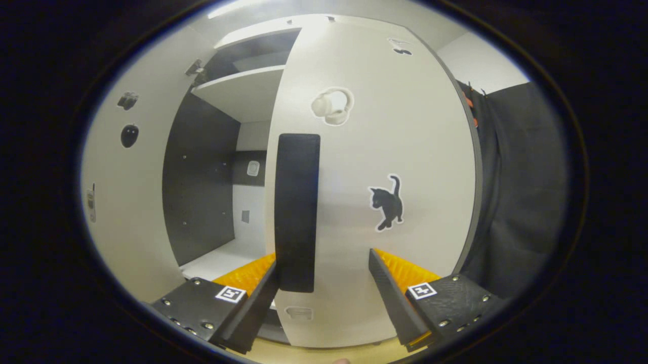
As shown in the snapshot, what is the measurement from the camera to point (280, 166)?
0.400 ft

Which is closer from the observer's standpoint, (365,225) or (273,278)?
(273,278)

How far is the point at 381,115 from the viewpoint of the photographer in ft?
0.492

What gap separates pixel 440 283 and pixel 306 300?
0.514ft

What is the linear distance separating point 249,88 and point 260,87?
0.028 meters

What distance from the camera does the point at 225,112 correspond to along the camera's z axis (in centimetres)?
36.8

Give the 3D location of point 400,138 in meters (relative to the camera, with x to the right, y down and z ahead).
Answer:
(0.080, -0.057, 0.150)

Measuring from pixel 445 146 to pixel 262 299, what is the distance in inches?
9.67

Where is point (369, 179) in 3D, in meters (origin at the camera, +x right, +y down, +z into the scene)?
(0.043, -0.007, 0.151)

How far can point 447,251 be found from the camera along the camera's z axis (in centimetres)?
15.2

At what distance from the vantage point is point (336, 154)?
0.150m

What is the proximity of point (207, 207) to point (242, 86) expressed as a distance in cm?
34.9

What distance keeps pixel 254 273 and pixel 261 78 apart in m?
0.352

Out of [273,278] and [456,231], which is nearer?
[273,278]

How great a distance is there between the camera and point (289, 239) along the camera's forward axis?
0.401 ft

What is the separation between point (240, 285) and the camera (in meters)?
0.076

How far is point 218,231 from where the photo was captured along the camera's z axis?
38.7 cm

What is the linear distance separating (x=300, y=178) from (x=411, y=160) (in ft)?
0.377

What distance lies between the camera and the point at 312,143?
0.402 ft

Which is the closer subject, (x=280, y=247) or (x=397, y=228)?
(x=280, y=247)

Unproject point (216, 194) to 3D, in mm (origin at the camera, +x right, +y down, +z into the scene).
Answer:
(-310, 29, 390)
